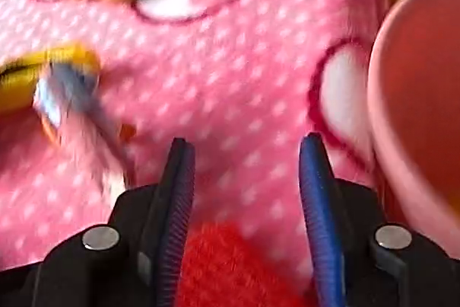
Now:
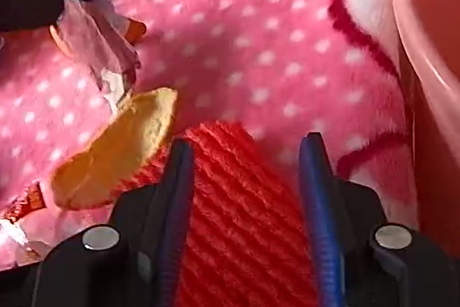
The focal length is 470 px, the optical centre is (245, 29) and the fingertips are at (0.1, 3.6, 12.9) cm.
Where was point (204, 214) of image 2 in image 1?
out of view
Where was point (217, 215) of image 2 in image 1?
out of view
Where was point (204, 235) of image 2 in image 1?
out of view
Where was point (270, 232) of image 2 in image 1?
out of view
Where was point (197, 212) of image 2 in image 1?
out of view
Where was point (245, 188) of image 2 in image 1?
[246, 284]
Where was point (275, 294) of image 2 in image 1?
out of view
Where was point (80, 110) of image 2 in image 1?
[79, 206]
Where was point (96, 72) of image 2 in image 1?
[98, 176]
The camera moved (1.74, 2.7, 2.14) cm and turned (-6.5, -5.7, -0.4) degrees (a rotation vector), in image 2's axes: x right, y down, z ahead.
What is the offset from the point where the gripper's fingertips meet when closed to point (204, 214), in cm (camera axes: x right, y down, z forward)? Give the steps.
Same point in image 1: out of view, so can't triangulate
Depth by eye ≈ 15.0 cm
Right of the camera ≈ -1.4 cm
Down from the camera ≈ 6.2 cm
Offset = (right, down, depth) − fingertips = (-1.4, 6.2, 15.0) − (0.1, 3.6, 12.9) = (-1.5, 2.6, 2.1) cm
Would closing now pinch that exact spot? no
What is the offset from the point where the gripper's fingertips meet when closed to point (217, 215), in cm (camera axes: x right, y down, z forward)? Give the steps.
Same point in image 1: out of view, so can't triangulate
Depth by eye ≈ 15.0 cm
Right of the camera ≈ -1.0 cm
Down from the camera ≈ 6.3 cm
Offset = (right, down, depth) − fingertips = (-1.0, 6.3, 15.0) − (0.1, 3.6, 12.9) = (-1.1, 2.7, 2.1) cm
Would closing now pinch that exact spot? no
